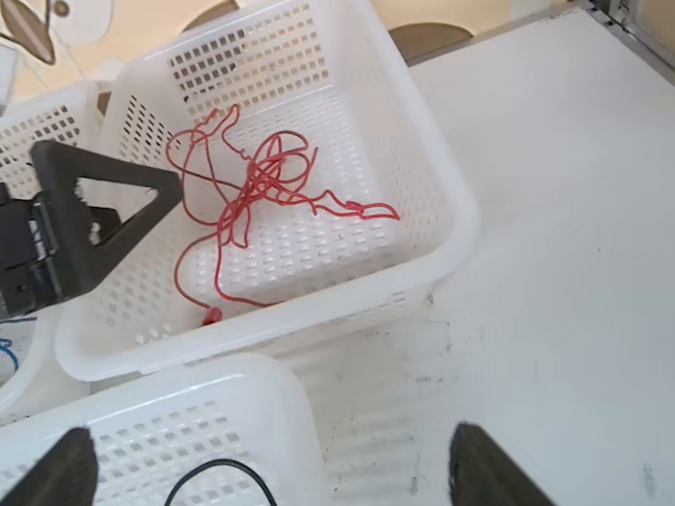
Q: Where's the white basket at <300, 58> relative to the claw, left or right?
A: The lateral correction needed for the white basket at <300, 58> is to the right.
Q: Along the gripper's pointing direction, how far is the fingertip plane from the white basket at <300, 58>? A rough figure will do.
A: Counting only the direction the gripper points, the white basket at <300, 58> is ahead of the jaw tips by 45 cm.
